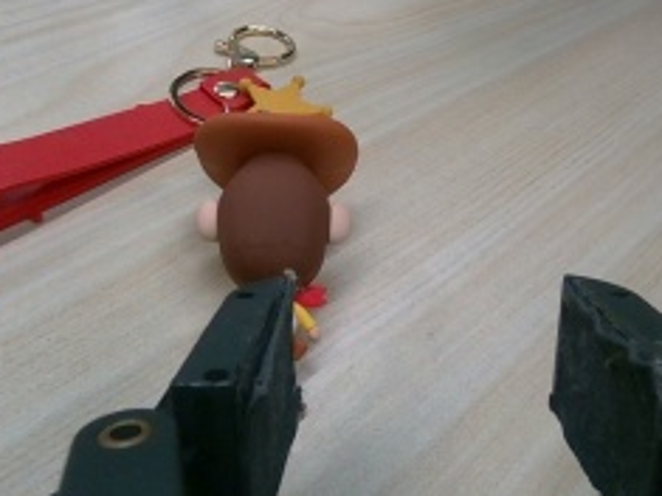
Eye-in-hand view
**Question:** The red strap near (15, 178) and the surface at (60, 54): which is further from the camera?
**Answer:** Ranking the red strap near (15, 178) and the surface at (60, 54) by depth, the farther comes out as the surface at (60, 54).

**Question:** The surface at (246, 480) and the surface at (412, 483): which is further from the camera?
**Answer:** Ranking the surface at (246, 480) and the surface at (412, 483) by depth, the farther comes out as the surface at (412, 483).

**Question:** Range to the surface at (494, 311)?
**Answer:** The z-distance from the camera to the surface at (494, 311) is 158 millimetres.

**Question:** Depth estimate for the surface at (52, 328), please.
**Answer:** In this image, the depth of the surface at (52, 328) is roughly 139 millimetres.

